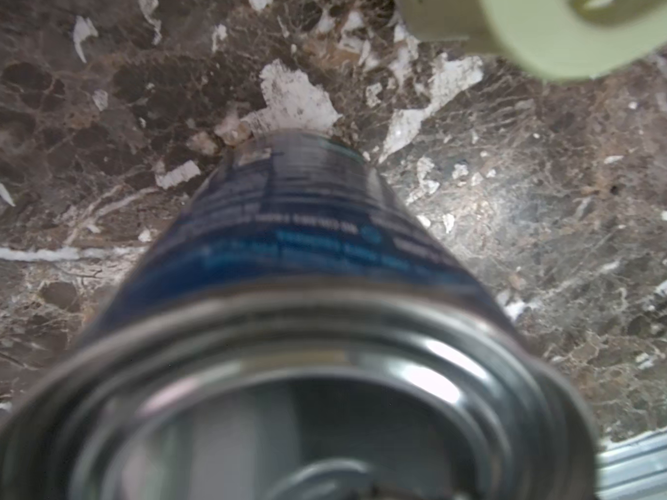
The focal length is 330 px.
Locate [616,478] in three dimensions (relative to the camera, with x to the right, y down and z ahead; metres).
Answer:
(0.217, 0.163, 0.261)

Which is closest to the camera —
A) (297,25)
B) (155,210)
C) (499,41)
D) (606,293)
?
(499,41)

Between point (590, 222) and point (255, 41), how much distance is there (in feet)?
0.547

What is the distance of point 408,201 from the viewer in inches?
5.73

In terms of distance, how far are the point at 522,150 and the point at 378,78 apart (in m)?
0.069

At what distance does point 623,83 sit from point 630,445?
242 millimetres

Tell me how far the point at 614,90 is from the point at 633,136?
0.075ft

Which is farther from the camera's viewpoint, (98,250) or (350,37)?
(98,250)

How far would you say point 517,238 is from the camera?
0.525ft

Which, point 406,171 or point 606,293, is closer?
point 406,171

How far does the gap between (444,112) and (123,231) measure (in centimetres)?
14.0

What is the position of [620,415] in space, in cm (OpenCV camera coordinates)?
(19.3, 10.4, 22.9)

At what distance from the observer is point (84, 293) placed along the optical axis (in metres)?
0.148

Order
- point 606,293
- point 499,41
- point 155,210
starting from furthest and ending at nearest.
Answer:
point 606,293 > point 155,210 > point 499,41

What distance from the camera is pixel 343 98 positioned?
125 mm

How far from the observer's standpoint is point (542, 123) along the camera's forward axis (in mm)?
138

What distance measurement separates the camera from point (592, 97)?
136 mm

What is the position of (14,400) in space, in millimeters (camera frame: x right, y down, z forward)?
(-169, 75, 170)

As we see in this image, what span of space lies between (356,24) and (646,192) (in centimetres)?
15.1

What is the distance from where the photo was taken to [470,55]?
124 millimetres

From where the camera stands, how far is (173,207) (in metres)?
0.136

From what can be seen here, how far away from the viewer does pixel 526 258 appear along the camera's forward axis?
166 mm

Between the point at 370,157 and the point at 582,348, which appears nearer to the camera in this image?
the point at 370,157
